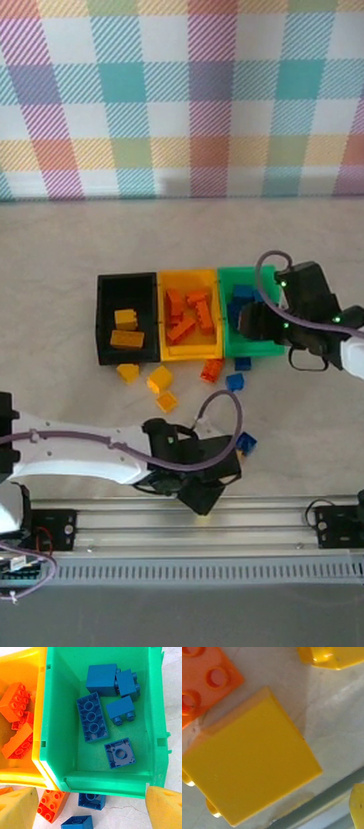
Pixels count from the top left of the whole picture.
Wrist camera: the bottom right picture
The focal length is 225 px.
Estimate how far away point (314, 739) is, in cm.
10.4
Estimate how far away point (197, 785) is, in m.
0.076
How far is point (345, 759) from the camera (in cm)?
10.6
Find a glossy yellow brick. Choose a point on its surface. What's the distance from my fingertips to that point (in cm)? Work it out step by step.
Where the fingertips would meet: at (253, 796), depth ≈ 9.3 cm
Glossy yellow brick: at (249, 756), depth ≈ 7.3 cm
Ahead = object depth − fingertip depth = 7.3 − 9.3 = -2.0 cm
Right of the fingertips ≈ -0.1 cm
Down from the fingertips ≈ -2.0 cm
Distance = √(ahead² + right² + down²) = √((-2.0)² + (-0.1)² + (-2.0)²) = 2.8 cm
